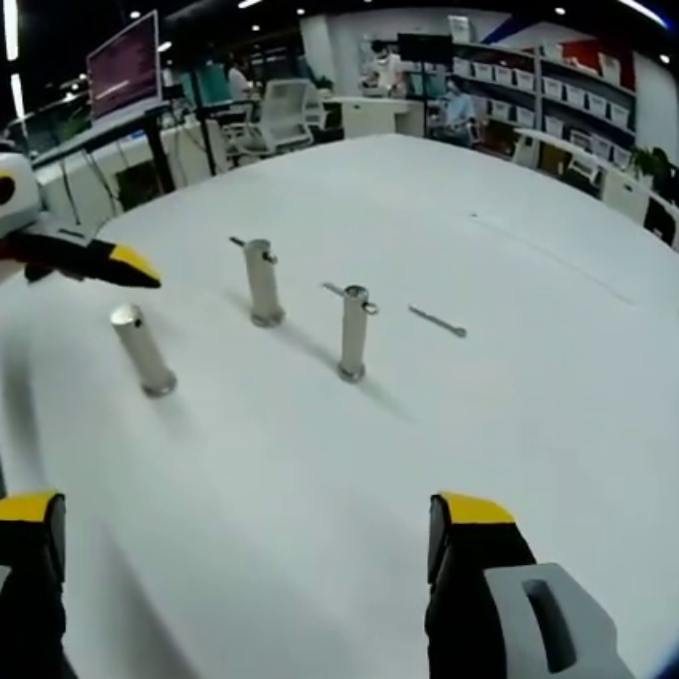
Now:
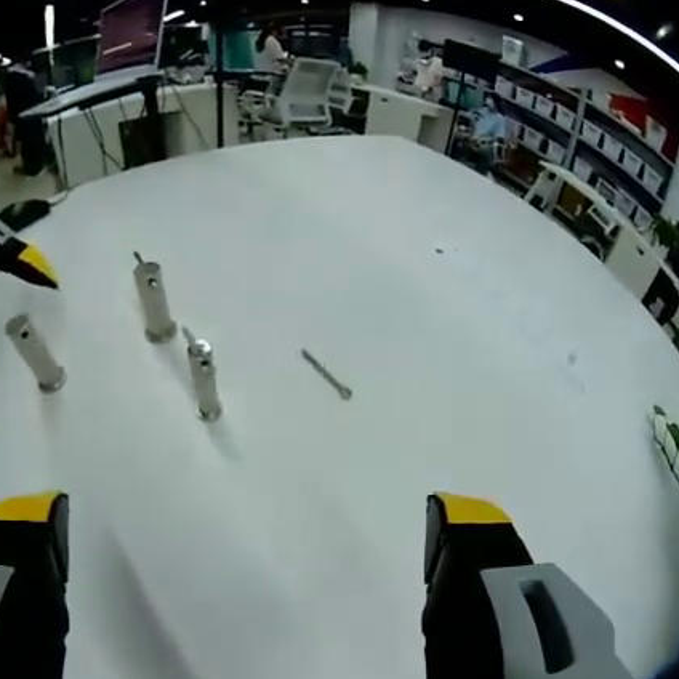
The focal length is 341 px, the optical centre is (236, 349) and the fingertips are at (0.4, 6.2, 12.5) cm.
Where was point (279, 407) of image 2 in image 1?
[412, 355]
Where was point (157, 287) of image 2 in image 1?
[272, 261]
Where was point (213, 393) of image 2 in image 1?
[359, 350]
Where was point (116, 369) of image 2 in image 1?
[234, 357]
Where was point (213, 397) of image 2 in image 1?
[358, 356]
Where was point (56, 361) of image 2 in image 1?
[164, 361]
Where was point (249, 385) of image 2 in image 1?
[377, 343]
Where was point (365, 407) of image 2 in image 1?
[477, 342]
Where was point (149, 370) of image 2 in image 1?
[272, 349]
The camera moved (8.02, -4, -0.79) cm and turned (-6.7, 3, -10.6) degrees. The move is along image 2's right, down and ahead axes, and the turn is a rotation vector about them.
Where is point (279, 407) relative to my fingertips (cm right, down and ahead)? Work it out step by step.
In image 1: (412, 355)
Lens distortion: too large to triangulate
Depth ~ 22.8 cm
Right of the camera ~ 3.0 cm
Down from the camera ~ 4.0 cm
Offset = (right, down, depth) - fingertips = (3.0, 4.0, 22.8) - (0.4, 6.2, 12.5) = (2.6, -2.2, 10.3) cm
Is that point where the fingertips would close? no
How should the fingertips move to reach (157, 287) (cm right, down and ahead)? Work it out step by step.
In image 1: (272, 261)
Lens distortion: small
With the camera's turn undone = (272, 261) rotated by (6.7, -3, 10.6) degrees = (275, 225)
Parallax in x = 275 - 157 = 118 px
Pixels from centre = 275 - 236 = 39 px
Depth = (focal length * move right - pixels from centre * move ahead) / parallax = (341 * 8.02 - 39 * (-0.79)) / 118 = (2734.82 - (-30.81)) / 118 = 2765.63 / 118 = 23.4 cm
Right of the camera ~ -5.5 cm
Down from the camera ~ -4.4 cm
Offset = (right, down, depth) - fingertips = (-5.5, -4.4, 23.4) - (0.4, 6.2, 12.5) = (-5.9, -10.6, 10.9) cm
Is that point where the fingertips would close? no
